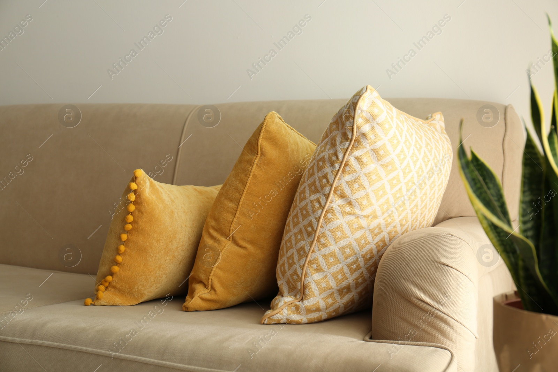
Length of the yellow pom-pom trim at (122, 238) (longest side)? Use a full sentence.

The longest side of the yellow pom-pom trim at (122, 238) is approximately 0.276 meters.

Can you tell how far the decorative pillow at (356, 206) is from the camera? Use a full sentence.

From the look of it, the decorative pillow at (356, 206) is 0.966 meters from the camera.

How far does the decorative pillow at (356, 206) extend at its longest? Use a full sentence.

The maximum extent of the decorative pillow at (356, 206) is roughly 0.408 meters.

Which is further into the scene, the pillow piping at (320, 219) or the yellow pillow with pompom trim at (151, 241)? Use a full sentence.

Of the pair the pillow piping at (320, 219) and the yellow pillow with pompom trim at (151, 241), the one farther out is the yellow pillow with pompom trim.

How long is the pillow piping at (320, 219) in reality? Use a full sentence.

The estimate for the length of the pillow piping at (320, 219) is 0.438 meters.

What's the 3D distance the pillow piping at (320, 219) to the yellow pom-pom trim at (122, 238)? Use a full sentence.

distance from the pillow piping at (320, 219) to the yellow pom-pom trim at (122, 238) is roughly 0.407 meters

